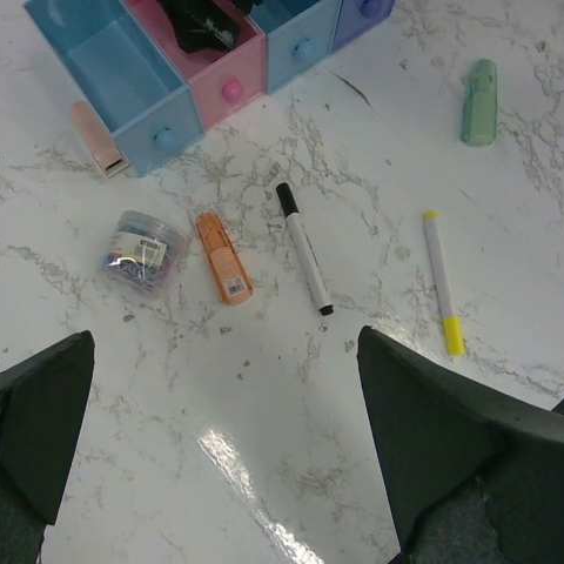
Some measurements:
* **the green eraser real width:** 2.5 centimeters.
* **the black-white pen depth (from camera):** 38.2 centimeters.
